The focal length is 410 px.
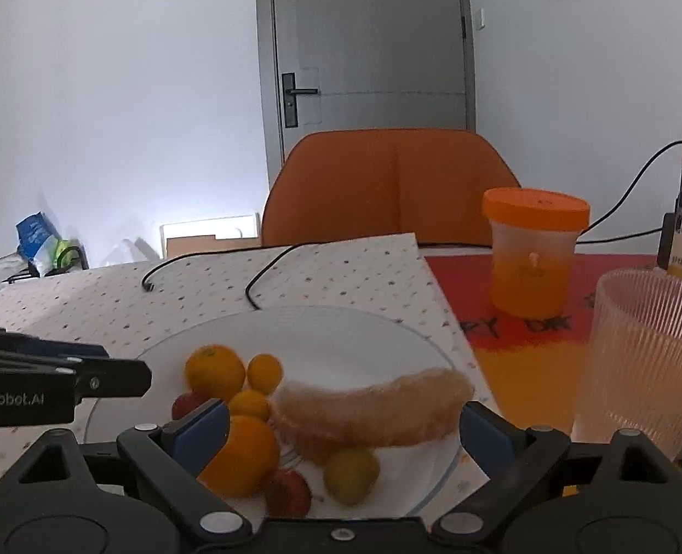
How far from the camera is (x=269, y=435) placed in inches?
7.16

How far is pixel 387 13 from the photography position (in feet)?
4.697

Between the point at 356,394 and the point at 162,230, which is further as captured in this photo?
the point at 162,230

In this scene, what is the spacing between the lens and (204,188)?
1691 millimetres

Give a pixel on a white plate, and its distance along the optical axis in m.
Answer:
[331,334], 0.281 m

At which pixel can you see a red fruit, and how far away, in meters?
(288, 491), 0.160 meters

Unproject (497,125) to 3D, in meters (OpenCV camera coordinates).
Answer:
(0.579, -0.574, 1.387)

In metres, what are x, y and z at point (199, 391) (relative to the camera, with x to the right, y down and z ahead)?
(-0.088, 0.070, 0.236)

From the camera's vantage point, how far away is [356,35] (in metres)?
1.464

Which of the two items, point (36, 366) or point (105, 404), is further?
point (105, 404)

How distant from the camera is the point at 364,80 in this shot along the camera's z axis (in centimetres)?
153.5

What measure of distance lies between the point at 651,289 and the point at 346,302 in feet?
0.879

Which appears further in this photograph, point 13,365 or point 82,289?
point 82,289

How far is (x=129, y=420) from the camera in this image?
0.202 meters

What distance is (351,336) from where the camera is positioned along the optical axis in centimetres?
27.5

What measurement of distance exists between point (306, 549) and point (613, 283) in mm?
204

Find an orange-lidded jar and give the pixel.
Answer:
[533,252]

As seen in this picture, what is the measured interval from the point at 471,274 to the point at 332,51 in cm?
139.5

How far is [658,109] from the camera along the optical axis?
55.9 cm

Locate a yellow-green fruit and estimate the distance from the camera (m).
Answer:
(351,474), 0.167 m

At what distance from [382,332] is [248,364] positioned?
3.53 inches

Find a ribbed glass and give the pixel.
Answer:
[659,356]

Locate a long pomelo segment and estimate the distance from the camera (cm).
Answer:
[374, 407], 17.1 cm
